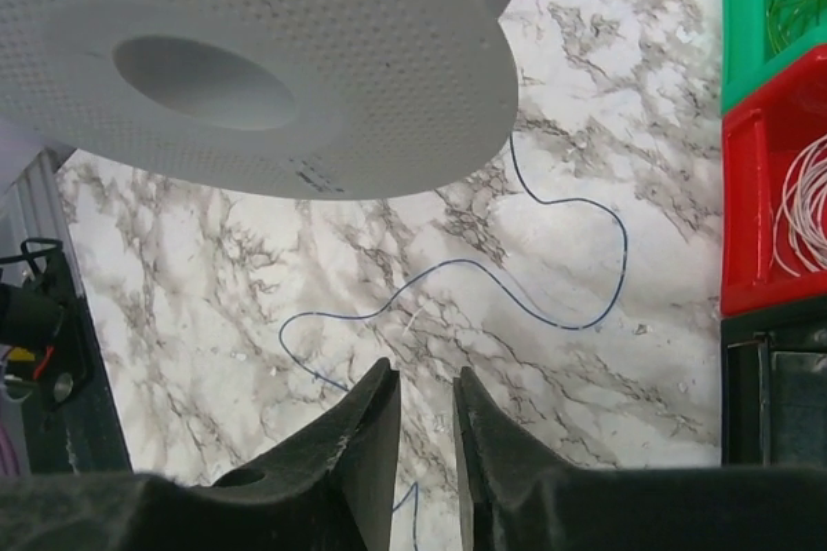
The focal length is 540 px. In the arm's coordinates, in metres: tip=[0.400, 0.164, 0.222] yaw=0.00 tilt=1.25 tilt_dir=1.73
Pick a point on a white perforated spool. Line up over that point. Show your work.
White perforated spool: pixel (112, 55)
Going straight down, the gripper lands at: (580, 444)
Error right in the image ≈ -0.070 m
Error up in the image ≈ 0.089 m
Image right, in the arm's axes = (cos(yaw), sin(yaw)) = (cos(0.00), sin(0.00)) = (1.000, 0.000)
Image up, in the arm's axes = (-sin(yaw), cos(yaw)) = (0.000, 1.000)
Move = error right * image right + error up * image up = -0.070 * (1.000, 0.000) + 0.089 * (0.000, 1.000) = (-0.070, 0.089) m
Target = tip + move = (0.400, 0.164) + (-0.070, 0.089) = (0.330, 0.253) m
Length of the move = sqrt((-0.070)^2 + 0.089^2) = 0.113 m
Already lined up (within 0.02 m)? 0.113 >= 0.02, so no
